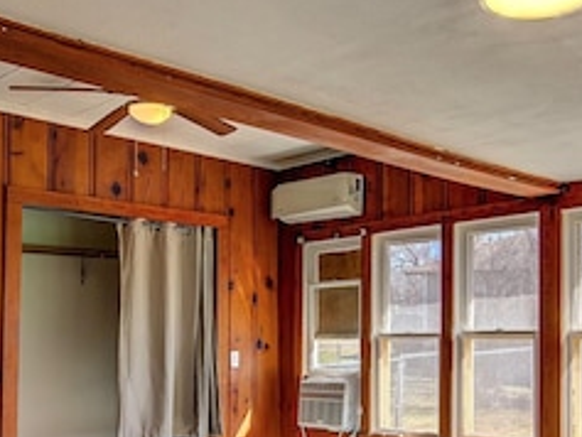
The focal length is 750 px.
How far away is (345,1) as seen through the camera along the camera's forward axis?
7.50 feet

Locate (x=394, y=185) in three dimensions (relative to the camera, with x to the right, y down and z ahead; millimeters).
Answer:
(784, -228, 5632)

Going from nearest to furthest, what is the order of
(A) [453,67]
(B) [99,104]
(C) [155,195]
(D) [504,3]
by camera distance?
1. (D) [504,3]
2. (A) [453,67]
3. (B) [99,104]
4. (C) [155,195]

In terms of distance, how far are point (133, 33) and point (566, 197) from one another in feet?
10.5

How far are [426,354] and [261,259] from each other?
1602mm

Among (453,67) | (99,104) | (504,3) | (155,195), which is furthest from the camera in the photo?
(155,195)

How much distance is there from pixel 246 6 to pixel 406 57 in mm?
664

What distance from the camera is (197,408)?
18.5ft

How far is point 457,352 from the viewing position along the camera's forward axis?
16.8ft

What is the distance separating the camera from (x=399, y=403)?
545 centimetres

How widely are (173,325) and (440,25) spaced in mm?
3757

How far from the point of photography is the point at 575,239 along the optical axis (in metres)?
4.73

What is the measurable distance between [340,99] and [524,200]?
223cm

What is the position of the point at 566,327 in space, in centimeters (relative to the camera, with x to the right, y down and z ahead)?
(177, 70, 464)

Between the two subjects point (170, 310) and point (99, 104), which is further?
point (170, 310)

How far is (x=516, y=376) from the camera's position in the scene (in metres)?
4.85

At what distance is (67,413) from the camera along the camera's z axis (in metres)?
5.99

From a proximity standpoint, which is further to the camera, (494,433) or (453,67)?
(494,433)

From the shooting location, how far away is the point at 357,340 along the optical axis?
581cm

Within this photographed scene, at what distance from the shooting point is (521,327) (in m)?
4.88

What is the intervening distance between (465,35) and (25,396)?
15.1 ft

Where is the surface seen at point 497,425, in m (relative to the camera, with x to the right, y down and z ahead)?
(1.42, 1.42, 4.90)
